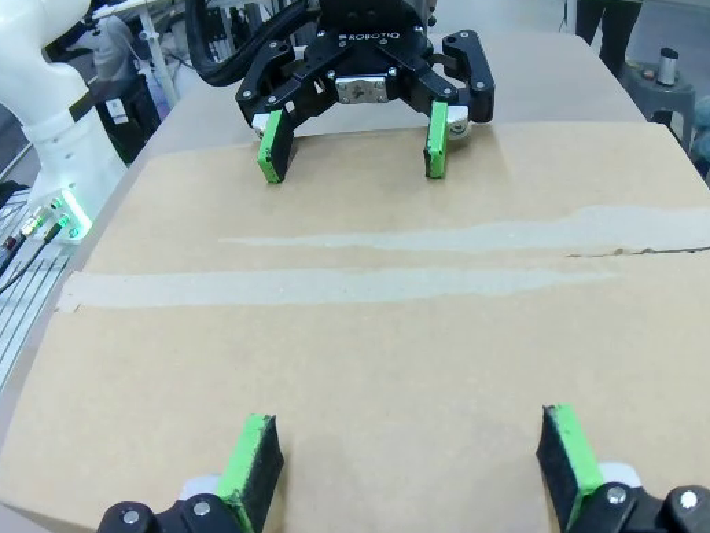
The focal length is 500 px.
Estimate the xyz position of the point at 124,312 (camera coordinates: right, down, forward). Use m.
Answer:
(-0.114, 0.022, 0.227)

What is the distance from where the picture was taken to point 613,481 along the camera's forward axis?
101 mm

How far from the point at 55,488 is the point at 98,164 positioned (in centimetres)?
58.7

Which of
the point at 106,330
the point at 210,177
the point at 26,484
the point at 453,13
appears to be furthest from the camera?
the point at 453,13

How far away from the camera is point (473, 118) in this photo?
0.28 meters

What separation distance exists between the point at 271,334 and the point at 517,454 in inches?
4.30

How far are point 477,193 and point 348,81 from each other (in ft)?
0.36

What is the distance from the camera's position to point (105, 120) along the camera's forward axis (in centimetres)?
176.3

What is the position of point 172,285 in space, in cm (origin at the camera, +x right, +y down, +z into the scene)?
(-8.9, 0.9, 23.1)

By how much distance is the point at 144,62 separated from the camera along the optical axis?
2.01 m

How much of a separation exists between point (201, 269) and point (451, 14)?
118.38 inches

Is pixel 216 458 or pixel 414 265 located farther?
pixel 414 265

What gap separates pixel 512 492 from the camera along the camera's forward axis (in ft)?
0.47

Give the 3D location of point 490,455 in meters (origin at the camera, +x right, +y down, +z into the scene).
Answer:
(0.045, 0.063, 0.153)

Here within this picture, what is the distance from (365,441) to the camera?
0.17m

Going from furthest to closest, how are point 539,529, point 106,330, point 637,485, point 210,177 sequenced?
point 210,177, point 106,330, point 539,529, point 637,485

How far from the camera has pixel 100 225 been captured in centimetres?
47.3

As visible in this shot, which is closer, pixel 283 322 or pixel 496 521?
pixel 496 521

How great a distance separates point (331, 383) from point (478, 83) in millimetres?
182

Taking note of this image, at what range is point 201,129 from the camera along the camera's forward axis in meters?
0.59

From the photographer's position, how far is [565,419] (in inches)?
5.11

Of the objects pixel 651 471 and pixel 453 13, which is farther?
pixel 453 13

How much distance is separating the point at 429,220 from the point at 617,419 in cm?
12.7
